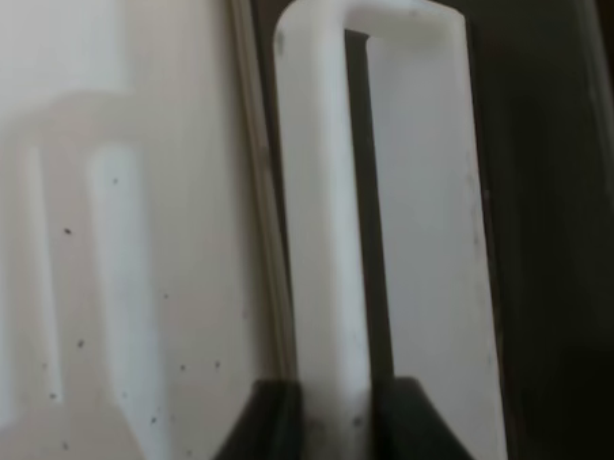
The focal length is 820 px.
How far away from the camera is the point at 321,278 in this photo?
0.365 feet

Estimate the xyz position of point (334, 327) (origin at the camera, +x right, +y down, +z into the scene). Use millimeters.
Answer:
(4, 13, 109)

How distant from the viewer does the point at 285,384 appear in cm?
11.4

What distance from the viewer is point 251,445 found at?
0.315ft

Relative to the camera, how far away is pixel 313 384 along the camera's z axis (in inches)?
4.36

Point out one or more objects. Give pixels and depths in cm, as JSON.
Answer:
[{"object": "handle", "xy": [323, 227], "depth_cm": 11.1}]

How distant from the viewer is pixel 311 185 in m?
0.113

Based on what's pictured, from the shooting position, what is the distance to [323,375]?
11.0 cm

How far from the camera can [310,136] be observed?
0.113m

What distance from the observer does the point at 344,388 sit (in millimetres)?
108
